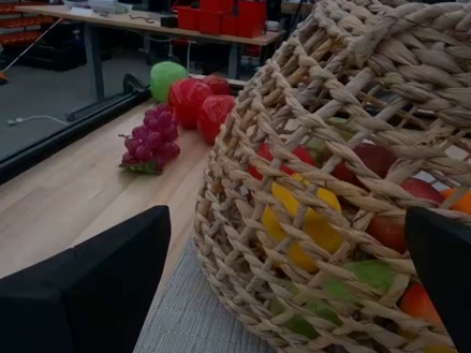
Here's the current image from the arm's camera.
> What is the two-direction offset between the gripper axis and the basket @ x=386, y=75 in centimeters? No need to be exact.
4 right; 4 up
> How far ahead along the tool axis is the basket @ x=386, y=75 from the TCP in centimeters? No need to be exact. Leave out the unit.
5
